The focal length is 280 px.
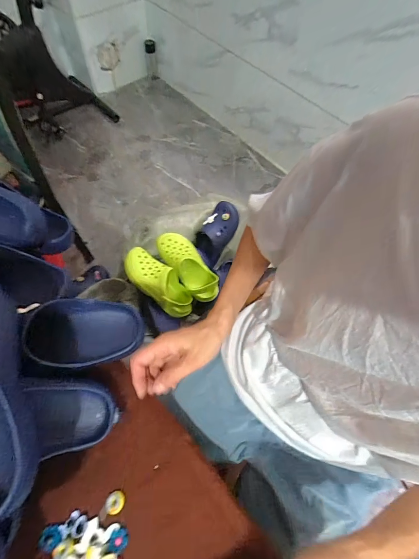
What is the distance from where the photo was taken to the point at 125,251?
1.15 m

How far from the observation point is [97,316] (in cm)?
46.2

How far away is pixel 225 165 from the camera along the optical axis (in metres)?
1.60

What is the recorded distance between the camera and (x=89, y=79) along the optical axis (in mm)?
2029

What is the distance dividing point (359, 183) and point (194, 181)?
1394 mm

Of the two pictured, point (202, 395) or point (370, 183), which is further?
point (202, 395)

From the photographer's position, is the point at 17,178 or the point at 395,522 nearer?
the point at 395,522

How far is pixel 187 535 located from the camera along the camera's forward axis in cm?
38.1

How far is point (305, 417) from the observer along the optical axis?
0.44m

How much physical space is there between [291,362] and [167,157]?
1.49 m

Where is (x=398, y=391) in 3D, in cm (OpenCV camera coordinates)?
(16.6, 9.9, 24.6)

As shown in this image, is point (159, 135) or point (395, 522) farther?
point (159, 135)

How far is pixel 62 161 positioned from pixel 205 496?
1670 mm

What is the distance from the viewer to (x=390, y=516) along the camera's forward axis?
336 mm

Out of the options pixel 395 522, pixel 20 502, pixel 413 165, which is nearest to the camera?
pixel 413 165

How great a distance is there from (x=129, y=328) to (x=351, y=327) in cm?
33.1

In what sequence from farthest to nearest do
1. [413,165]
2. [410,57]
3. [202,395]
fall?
[410,57]
[202,395]
[413,165]

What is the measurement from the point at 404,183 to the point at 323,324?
0.15 metres

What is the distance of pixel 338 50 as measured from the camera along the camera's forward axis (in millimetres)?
1058

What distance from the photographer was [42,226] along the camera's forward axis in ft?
1.67

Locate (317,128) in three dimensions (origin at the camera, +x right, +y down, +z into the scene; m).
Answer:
(0.500, -0.701, 1.298)

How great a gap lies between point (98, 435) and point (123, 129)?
172.3 cm

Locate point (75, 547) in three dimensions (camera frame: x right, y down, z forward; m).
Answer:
(-0.171, 0.342, 0.356)
